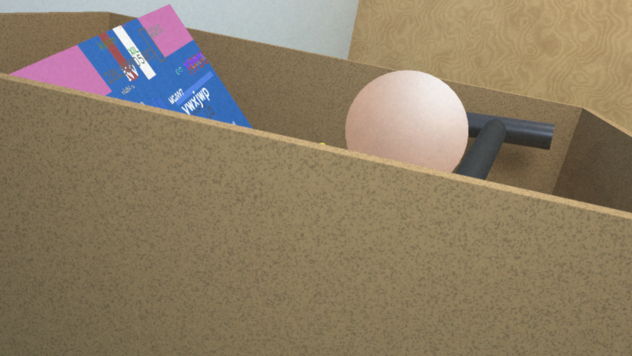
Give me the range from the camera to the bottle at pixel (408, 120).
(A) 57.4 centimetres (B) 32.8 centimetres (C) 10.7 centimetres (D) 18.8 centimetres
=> B
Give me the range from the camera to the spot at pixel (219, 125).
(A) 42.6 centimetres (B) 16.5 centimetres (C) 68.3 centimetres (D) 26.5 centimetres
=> D
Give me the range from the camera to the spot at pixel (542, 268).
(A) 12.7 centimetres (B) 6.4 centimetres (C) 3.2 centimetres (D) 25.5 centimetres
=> D
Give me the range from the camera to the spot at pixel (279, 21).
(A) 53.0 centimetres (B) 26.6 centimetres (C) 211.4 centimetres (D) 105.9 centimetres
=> D
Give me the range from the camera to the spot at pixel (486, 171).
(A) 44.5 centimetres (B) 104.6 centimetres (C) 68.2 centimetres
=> A
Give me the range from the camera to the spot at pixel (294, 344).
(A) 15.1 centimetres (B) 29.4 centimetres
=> B
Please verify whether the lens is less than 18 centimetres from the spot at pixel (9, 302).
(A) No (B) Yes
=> A
